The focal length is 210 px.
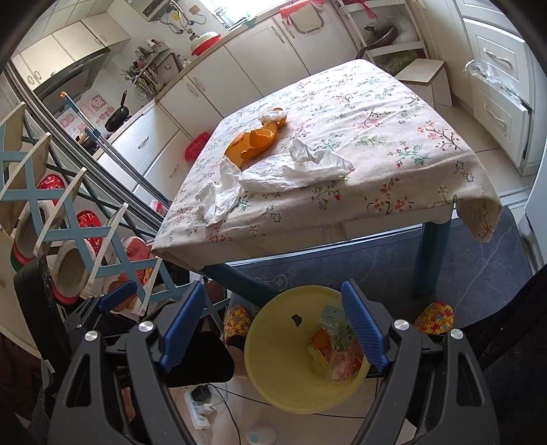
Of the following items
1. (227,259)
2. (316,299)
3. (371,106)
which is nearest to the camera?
(371,106)

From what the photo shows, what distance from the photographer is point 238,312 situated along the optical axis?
2.078 ft

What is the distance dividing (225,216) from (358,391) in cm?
50.2

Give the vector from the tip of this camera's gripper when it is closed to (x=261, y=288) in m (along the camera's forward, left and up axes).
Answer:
(0.419, 0.034, -0.120)

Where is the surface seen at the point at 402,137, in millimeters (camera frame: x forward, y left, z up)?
(176, -135, 97)

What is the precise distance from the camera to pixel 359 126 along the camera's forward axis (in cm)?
22.8

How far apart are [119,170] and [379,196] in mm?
1409

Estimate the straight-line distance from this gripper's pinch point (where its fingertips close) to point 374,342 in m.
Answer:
0.072

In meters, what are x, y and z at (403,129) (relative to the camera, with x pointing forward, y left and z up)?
(0.182, -0.145, 0.111)

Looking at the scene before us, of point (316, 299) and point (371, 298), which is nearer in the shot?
point (316, 299)

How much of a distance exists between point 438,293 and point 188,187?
2.137 ft

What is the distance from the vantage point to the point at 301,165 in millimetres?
213

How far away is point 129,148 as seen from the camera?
3.596 feet

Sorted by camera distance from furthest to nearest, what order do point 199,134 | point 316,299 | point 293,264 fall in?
point 199,134 > point 293,264 > point 316,299

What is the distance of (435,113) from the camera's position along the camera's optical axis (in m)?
0.164

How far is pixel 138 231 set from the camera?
0.584 m

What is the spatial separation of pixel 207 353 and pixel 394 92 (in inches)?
23.82

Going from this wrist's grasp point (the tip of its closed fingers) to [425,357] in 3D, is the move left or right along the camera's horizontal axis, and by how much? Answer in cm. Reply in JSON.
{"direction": "right", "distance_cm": 5.9}

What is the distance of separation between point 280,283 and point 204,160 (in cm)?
44.9

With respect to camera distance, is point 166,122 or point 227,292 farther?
point 166,122

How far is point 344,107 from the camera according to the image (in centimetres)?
27.8

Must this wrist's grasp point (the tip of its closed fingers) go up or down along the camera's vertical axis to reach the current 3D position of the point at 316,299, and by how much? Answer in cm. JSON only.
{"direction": "down", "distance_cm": 8.9}

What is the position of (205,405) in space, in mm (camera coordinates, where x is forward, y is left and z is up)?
(494, 227, -589)

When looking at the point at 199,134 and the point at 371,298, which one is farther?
the point at 199,134

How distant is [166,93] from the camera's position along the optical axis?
4.061ft

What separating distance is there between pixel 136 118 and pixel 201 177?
4.311 ft

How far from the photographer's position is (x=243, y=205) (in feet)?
0.849
